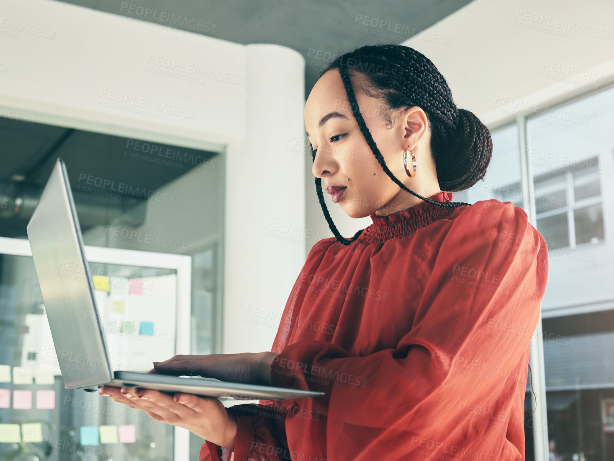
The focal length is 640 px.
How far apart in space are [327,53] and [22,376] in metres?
2.83

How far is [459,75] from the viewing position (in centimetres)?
387

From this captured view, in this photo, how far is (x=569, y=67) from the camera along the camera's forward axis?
10.6 ft

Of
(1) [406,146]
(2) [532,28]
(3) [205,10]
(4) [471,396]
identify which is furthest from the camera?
(3) [205,10]

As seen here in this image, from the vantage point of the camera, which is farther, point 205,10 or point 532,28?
point 205,10

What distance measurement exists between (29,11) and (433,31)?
246cm

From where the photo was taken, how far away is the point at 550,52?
3304 mm

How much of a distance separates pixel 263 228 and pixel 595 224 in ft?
6.60

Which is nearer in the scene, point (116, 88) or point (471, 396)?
point (471, 396)

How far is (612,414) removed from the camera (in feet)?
10.2

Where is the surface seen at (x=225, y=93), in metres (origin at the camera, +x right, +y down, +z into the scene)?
(-0.55, -0.93, 4.35)

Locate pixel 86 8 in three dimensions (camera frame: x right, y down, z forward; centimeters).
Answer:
(-134, -135, 394)

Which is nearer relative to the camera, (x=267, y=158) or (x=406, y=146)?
(x=406, y=146)

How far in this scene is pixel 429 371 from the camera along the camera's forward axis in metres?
0.71

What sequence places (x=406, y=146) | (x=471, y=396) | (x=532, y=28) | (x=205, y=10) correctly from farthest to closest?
1. (x=205, y=10)
2. (x=532, y=28)
3. (x=406, y=146)
4. (x=471, y=396)

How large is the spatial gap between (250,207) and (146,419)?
1450mm

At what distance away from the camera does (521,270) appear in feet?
2.59

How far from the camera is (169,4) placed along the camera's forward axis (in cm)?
393

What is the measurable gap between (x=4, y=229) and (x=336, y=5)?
7.63 ft

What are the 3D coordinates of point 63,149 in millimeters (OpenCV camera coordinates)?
(-1463, -485, 3901)

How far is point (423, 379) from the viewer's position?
71cm

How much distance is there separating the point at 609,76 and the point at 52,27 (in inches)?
123

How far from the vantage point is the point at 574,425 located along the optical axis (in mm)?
3293
